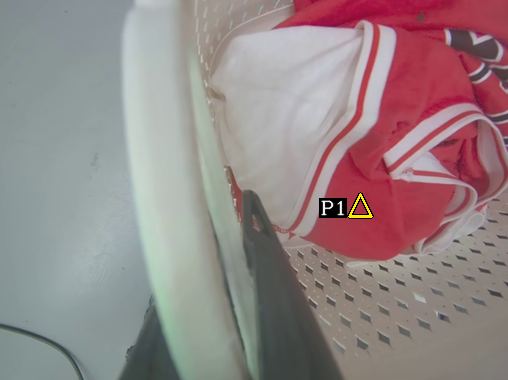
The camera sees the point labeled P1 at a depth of 212 mm.
